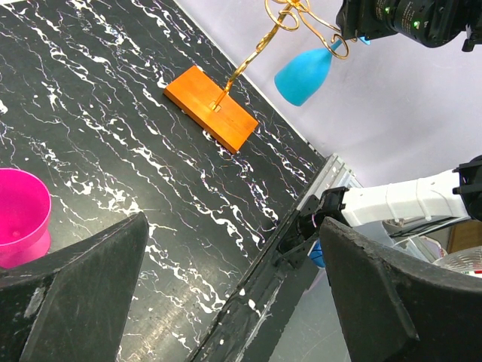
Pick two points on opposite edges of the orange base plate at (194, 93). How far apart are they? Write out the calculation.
Real size ≈ 20.8 cm
Opposite edges: (178, 78), (246, 138)
Size in pixels = √((246 - 178)² + (138 - 78)²) = 91 px
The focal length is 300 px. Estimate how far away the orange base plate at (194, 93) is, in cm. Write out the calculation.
Depth = focal length × real size / size in pixels = 300 × 20.8 / 91 = 68.6 cm
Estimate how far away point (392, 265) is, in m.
0.083
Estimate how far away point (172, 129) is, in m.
0.634
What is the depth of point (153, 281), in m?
0.493
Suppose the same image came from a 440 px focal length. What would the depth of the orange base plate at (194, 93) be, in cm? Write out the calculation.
Depth = focal length × real size / size in pixels = 440 × 20.8 / 91 = 100.6 cm
